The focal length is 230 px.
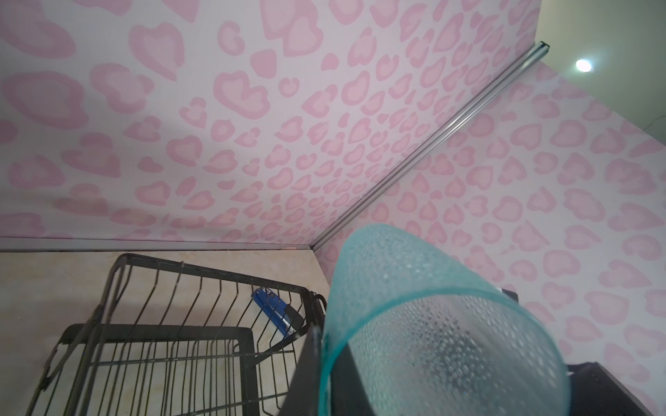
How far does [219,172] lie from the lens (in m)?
0.49

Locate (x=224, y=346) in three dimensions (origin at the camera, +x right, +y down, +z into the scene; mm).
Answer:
(-206, 267, 481)

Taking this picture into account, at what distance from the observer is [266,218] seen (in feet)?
2.27

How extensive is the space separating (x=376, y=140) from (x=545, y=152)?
469 mm

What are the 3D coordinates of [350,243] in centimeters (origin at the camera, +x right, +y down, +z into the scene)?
(1.5, 1.9, 13.3)

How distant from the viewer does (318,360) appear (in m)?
0.07

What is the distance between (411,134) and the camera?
728 mm

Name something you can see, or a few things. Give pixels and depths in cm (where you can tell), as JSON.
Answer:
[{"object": "blue stapler", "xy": [278, 306], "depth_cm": 60.4}, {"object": "translucent blue cup", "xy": [432, 324]}, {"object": "black wire dish rack", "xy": [162, 329]}]

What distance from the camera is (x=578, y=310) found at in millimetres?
580

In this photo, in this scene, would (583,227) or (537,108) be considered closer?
(583,227)

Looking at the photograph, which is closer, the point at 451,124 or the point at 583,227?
the point at 583,227

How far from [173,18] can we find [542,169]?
87.7 centimetres

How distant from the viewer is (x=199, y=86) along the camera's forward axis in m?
0.35

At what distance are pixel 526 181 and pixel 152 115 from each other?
89.2cm

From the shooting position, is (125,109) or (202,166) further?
(202,166)

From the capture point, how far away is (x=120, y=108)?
1.051 feet

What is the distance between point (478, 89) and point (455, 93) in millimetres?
101

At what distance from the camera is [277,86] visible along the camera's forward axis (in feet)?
1.34
